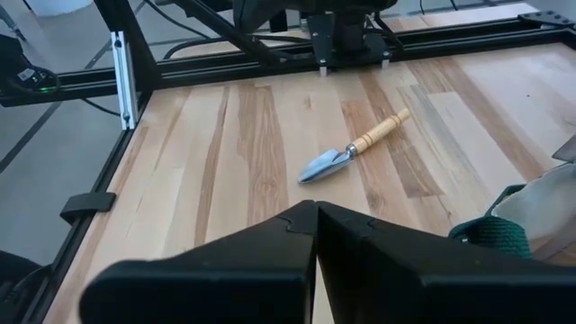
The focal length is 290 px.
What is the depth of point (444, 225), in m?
0.293
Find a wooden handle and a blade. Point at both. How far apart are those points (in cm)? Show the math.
Wooden handle: pixel (392, 121), depth ≈ 37.9 cm
Blade: pixel (333, 160), depth ≈ 34.8 cm
Gap in the image plane ≈ 9.6 cm
Depth gap = 37.9 - 34.8 = 3.1 cm
Total distance = √(gap in the image plane² + depth gap²) = √(9.6² + 3.1²) = 10.1 cm
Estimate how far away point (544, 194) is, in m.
0.150
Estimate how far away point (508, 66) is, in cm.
47.0
